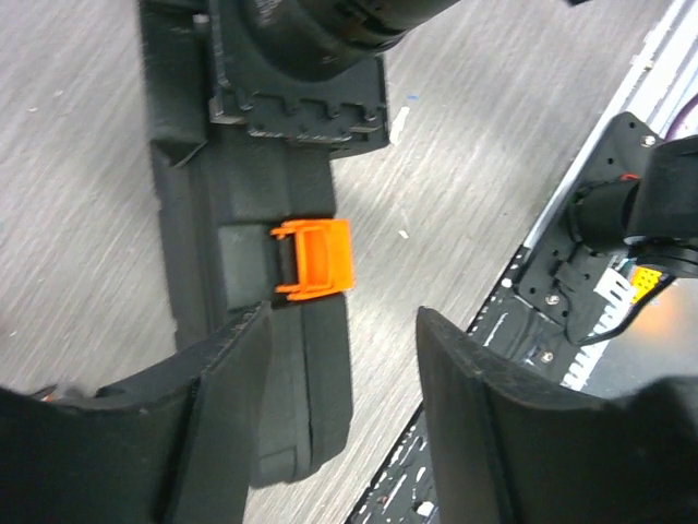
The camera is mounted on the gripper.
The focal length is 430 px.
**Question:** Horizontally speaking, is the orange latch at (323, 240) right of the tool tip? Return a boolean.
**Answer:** False

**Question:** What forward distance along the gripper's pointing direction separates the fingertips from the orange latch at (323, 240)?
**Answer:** 5.8 cm.

